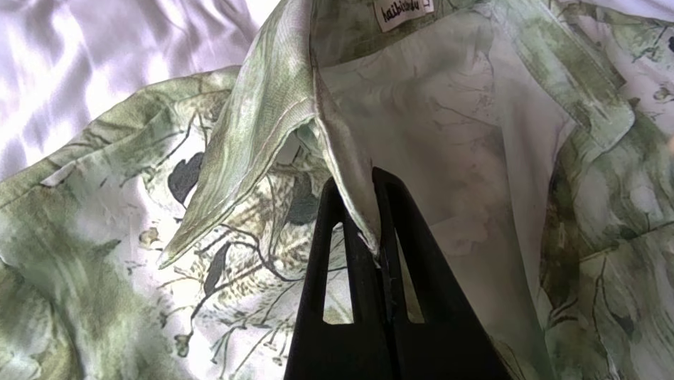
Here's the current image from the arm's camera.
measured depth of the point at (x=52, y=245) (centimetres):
22
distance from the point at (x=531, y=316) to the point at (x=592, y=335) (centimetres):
4
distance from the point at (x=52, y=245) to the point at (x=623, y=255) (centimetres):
32
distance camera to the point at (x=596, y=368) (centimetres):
25
